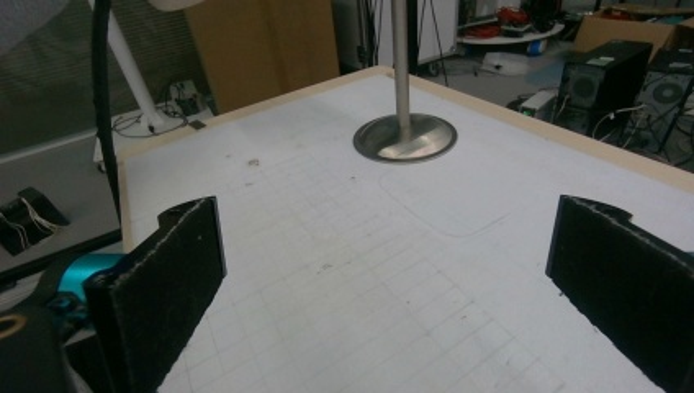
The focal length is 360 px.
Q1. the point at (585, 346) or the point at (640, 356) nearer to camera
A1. the point at (640, 356)

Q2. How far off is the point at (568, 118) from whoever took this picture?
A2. 1.664 metres

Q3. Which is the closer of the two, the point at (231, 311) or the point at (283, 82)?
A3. the point at (231, 311)

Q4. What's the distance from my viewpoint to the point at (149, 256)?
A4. 0.063 metres

